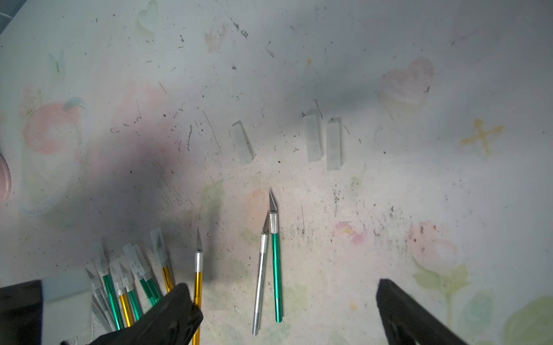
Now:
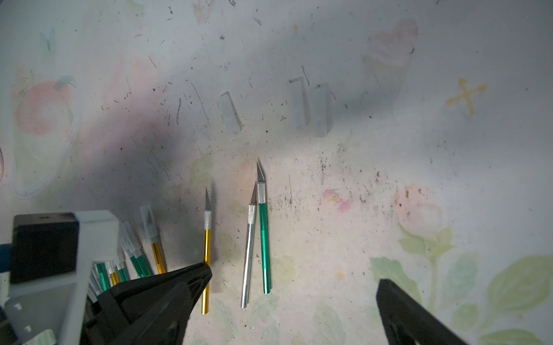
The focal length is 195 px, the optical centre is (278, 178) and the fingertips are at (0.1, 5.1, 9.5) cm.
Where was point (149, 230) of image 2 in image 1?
[159, 253]
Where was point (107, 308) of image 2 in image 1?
out of view
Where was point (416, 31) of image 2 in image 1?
[431, 70]
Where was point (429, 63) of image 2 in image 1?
[445, 102]
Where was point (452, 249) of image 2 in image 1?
[468, 286]
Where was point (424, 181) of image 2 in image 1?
[438, 218]
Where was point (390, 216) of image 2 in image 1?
[404, 251]
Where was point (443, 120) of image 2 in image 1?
[458, 159]
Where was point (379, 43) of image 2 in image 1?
[393, 81]
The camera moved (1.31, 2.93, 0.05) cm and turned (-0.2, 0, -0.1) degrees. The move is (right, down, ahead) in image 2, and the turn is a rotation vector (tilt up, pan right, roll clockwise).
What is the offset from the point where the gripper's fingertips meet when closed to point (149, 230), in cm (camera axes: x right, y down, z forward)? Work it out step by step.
Same point in image 1: (159, 253)
Lens distortion: small
With the camera's turn undone = (159, 253) rotated by (0.2, 0, 0.1) degrees = (159, 252)
Disparity in y = 252 - 230 = 22 px
Pixels from centre = 252 - 178 = 74 px
Depth = (focal length × move down - pixels from centre × move ahead) / disparity = (195 × 2.93 - 74 × 0.05) / 22 = (571.35 - 3.7) / 22 = 567.65 / 22 = 25.8 cm
Right of the camera ≈ -17.1 cm
Down from the camera ≈ 6.4 cm
Offset = (right, down, depth) - fingertips = (-17.1, 6.4, 25.8) - (0.1, 5.1, 9.5) = (-17.2, 1.3, 16.3) cm
Is that point where the fingertips would close? no
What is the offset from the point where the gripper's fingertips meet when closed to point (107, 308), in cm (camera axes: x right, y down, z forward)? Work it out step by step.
Same point in image 1: out of view, so can't triangulate
Depth ≈ 14.4 cm
Right of the camera ≈ -12.7 cm
Down from the camera ≈ 8.9 cm
Offset = (right, down, depth) - fingertips = (-12.7, 8.9, 14.4) - (0.1, 5.1, 9.5) = (-12.8, 3.8, 4.9) cm
Is that point where the fingertips would close? no
